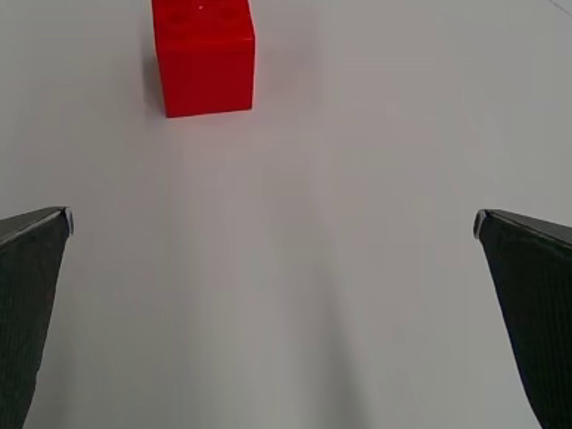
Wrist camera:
I want to know how far pixel (176, 136) is from the camera. I need it in centimetres. Round it. Answer: Pixel (176, 136) appears at a camera distance of 21 cm.
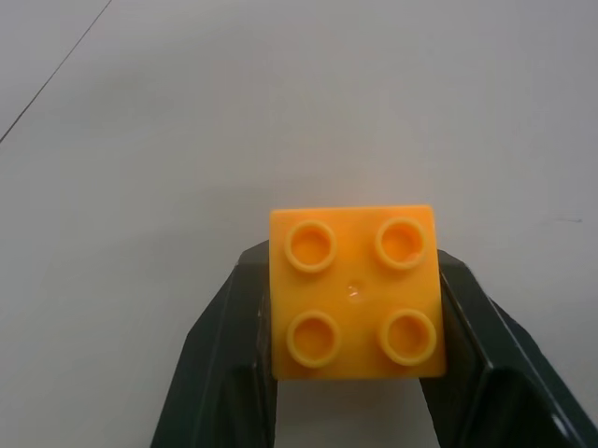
I want to know how far pixel (434, 259) is from the camera. I need it in centimetres. Round it. Answer: Pixel (434, 259) appears at a camera distance of 7 cm.
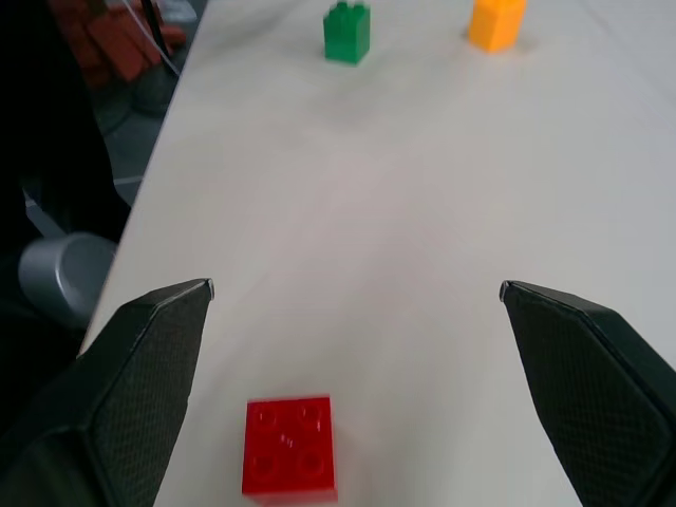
I want to know how far pixel (267, 285) is from the camera. I need it in centimetres. Round it. Answer: Pixel (267, 285) appears at a camera distance of 23 cm.
